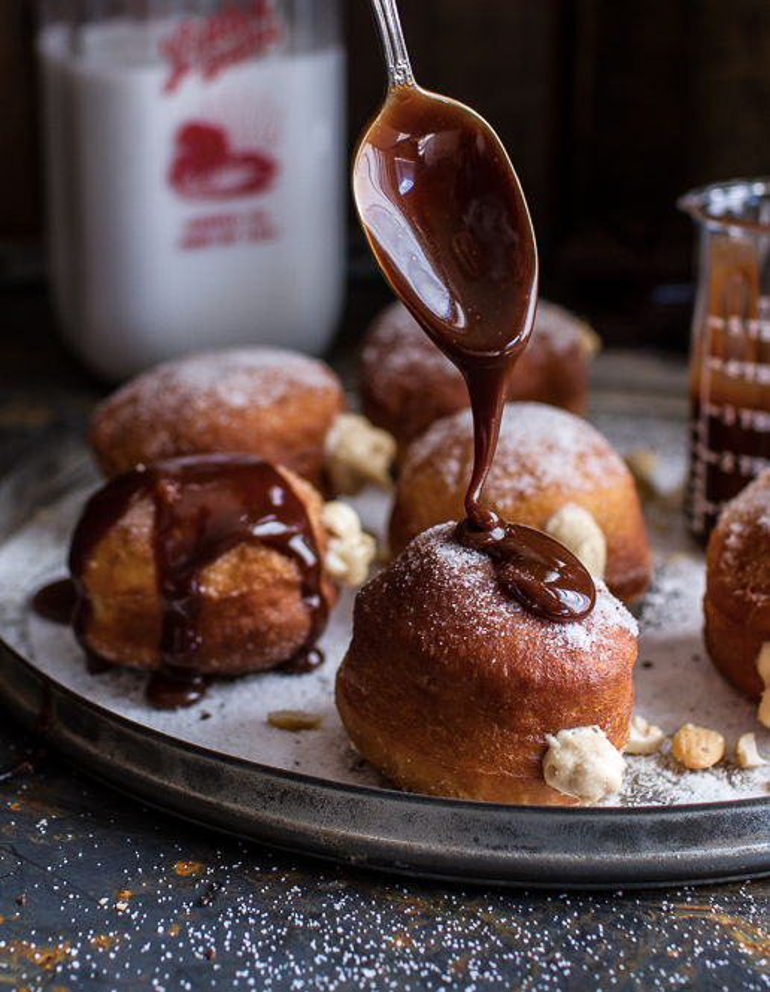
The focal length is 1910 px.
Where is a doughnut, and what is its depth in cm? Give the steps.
Location: (476, 676)
Edge pixels: (348, 652), (628, 706)
Size in pixels = √((628 − 348)² + (706 − 652)²) = 285 px
True size ≈ 7.0 cm
Distance = focal length × true size ÷ size in pixels = 1910 × 7.0 ÷ 285 = 46.9 cm
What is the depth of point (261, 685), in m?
0.54
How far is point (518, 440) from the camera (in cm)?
56.7
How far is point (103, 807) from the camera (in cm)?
48.6
